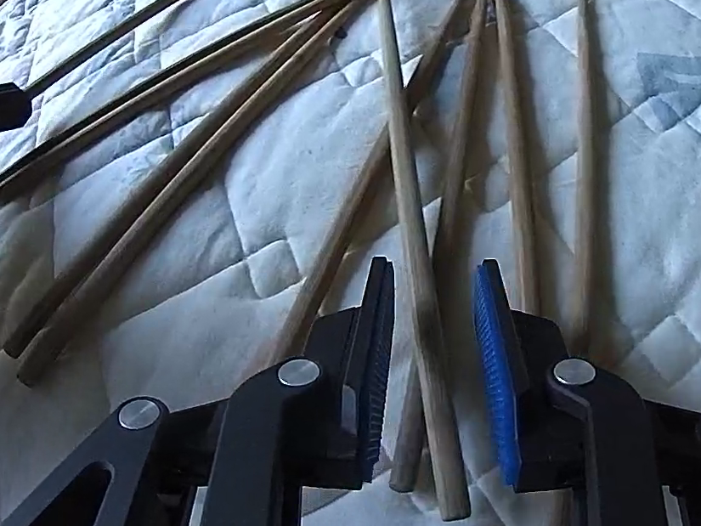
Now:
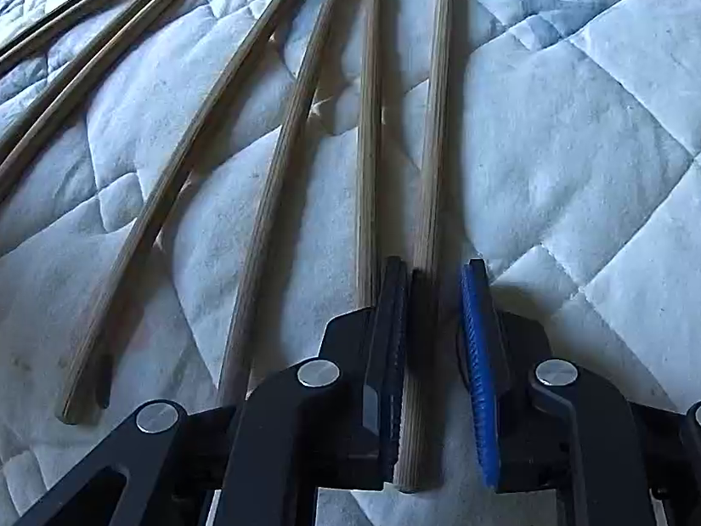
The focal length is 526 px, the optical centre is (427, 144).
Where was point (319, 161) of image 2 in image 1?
[476, 237]
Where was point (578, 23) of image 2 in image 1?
[692, 104]
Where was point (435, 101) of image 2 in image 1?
[582, 182]
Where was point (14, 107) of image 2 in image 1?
[138, 161]
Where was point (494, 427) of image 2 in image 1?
on the gripper
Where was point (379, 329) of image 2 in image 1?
on the gripper
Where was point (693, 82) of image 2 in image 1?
out of view
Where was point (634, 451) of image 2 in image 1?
on the gripper
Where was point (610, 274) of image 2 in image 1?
out of view
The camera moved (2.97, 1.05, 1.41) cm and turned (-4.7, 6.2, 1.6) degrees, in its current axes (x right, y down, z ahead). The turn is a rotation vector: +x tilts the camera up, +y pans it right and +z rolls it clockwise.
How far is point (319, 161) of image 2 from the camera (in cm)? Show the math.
Same point in image 1: (476, 237)
Lens distortion: small
Corrected for the turn = (476, 237) rotated by (4.7, -6.2, -1.6) degrees = (421, 192)
Parallax in x = 421 - 319 = 102 px
Pixels from centre = 421 - 427 = -6 px
Depth = (focal length * move right - pixels from centre * move ahead) / parallax = (526 * 2.97 - (-6) * 1.41) / 102 = (1562.22 - (-8.46)) / 102 = 1570.68 / 102 = 15.4 cm
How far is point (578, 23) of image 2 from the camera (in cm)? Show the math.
Same point in image 1: (692, 104)
Lens distortion: too large to triangulate
Depth by eye ~ 18.9 cm
